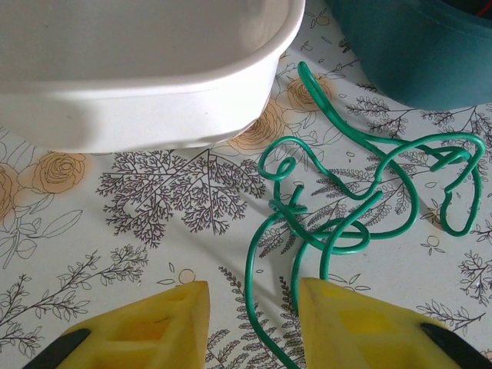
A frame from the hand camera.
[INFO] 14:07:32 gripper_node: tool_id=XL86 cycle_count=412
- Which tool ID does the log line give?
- The log line gives the tool ID as XL86.
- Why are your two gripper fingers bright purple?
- They aren't purple; they're yellow.
- Self-check: in my camera frame, up or down to aim at the white tub at (154,84)?
- Up
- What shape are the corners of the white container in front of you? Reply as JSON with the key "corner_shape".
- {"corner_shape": "rounded"}
- Do we move right or left to line up with the white tub at (154,84)?
- Left
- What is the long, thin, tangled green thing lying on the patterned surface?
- A green cord or wire
